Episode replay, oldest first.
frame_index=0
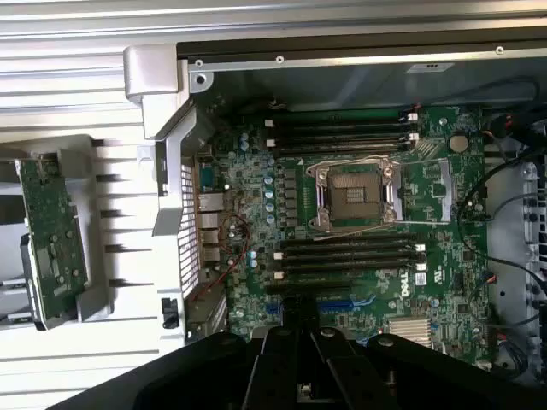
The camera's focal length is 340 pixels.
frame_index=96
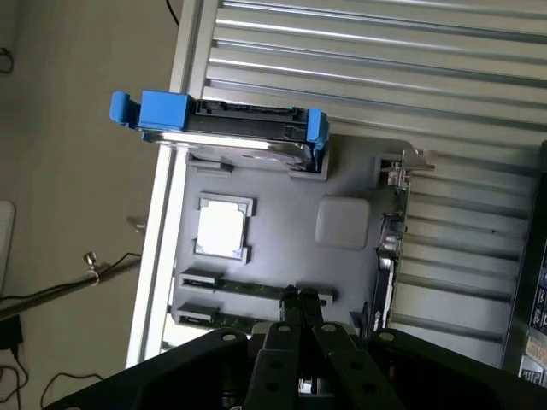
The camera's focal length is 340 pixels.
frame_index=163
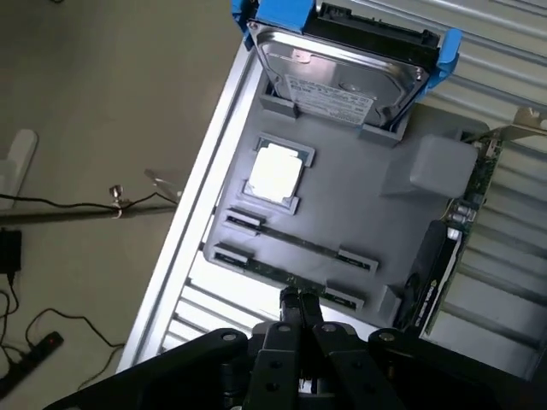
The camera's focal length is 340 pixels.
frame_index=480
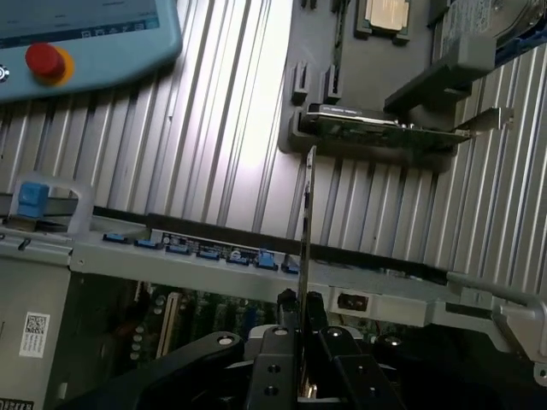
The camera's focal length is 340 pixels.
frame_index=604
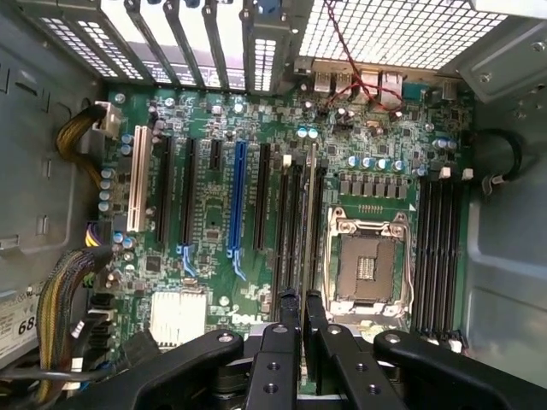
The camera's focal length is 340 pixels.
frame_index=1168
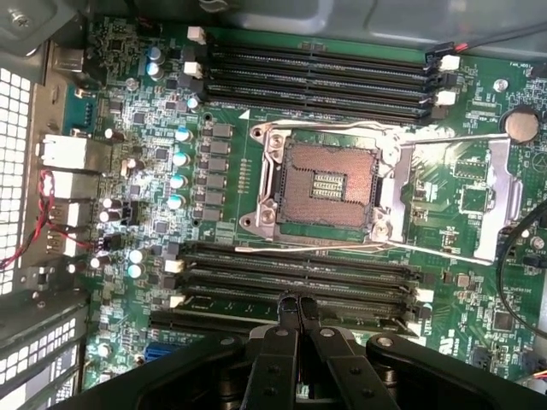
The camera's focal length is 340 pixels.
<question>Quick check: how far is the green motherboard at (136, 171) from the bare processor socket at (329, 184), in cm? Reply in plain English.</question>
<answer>That's roughly 12.1 centimeters.</answer>
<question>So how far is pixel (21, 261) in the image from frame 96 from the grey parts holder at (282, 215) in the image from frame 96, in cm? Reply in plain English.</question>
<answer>Best guess: 138.3 centimeters.</answer>
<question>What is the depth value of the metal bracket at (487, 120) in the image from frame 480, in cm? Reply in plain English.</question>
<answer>Roughly 28.2 centimeters.</answer>
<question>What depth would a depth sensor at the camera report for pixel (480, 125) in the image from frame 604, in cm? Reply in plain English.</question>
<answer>Maybe 29.3 centimeters.</answer>
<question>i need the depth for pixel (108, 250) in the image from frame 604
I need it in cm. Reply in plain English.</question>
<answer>Around 22.6 centimeters.</answer>
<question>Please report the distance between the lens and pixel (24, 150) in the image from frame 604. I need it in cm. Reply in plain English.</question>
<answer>19.7 centimeters or so.</answer>
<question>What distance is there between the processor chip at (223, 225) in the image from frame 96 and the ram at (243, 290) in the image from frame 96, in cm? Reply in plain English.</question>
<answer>About 6.3 centimeters.</answer>
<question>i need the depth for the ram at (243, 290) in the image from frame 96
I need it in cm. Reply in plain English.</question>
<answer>Maybe 30.9 centimeters.</answer>
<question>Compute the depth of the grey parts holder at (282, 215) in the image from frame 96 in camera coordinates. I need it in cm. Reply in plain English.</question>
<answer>The camera is 32.4 centimeters from the grey parts holder at (282, 215) in the image from frame 96.</answer>
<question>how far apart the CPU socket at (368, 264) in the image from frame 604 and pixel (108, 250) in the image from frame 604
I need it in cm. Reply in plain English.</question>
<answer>Approximately 20.7 centimeters.</answer>
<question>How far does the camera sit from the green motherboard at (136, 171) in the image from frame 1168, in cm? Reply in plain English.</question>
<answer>Its depth is about 21.1 centimeters.</answer>
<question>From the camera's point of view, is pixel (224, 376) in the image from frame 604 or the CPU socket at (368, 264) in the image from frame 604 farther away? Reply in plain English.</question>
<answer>The farther one is the CPU socket at (368, 264) in the image from frame 604.</answer>
